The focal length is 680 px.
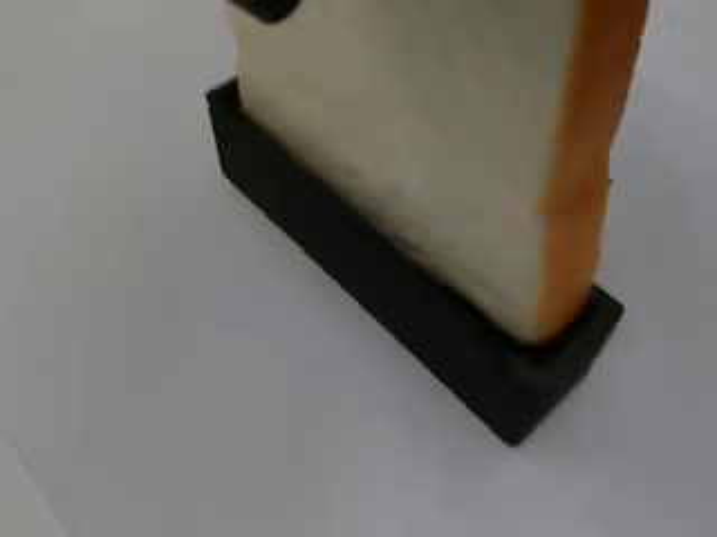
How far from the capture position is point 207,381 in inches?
7.57

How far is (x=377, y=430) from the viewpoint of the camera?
7.16 inches

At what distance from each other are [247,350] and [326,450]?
1.50 inches

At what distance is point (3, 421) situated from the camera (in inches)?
7.48

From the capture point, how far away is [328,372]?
19.2 centimetres

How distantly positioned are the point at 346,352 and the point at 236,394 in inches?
1.29

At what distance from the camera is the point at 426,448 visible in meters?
0.179

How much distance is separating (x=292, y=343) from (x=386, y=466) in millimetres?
45

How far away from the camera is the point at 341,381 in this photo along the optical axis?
0.623 ft

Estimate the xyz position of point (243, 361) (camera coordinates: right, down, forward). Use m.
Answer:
(-0.034, 0.027, 0.195)

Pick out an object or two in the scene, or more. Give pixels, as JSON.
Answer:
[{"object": "black holder", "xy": [417, 300]}, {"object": "bread slice", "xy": [449, 144]}]

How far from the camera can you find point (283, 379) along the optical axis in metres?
0.191

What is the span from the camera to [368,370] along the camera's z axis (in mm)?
191

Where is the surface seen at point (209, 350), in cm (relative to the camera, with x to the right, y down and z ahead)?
(-4.4, 2.4, 19.7)
